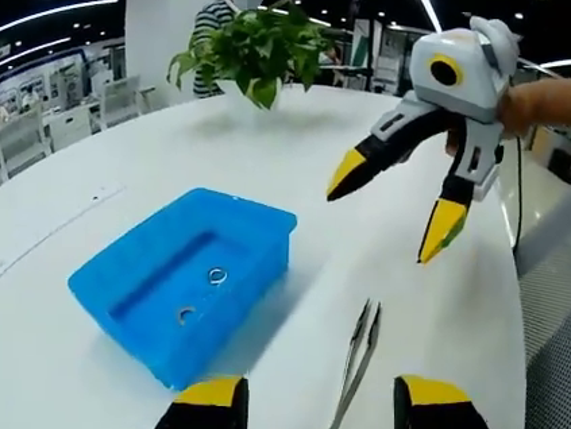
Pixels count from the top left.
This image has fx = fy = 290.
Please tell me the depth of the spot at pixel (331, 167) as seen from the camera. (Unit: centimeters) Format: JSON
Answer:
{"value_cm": 48.0}
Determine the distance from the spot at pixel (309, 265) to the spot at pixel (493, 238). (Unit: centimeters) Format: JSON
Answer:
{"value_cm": 26.1}
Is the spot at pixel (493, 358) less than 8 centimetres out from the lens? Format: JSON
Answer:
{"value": false}
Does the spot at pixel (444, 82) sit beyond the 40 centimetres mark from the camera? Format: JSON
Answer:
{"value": false}
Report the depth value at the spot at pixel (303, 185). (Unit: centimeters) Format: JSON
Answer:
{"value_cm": 41.9}
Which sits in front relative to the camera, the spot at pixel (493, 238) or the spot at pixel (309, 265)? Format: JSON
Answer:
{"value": "spot at pixel (309, 265)"}
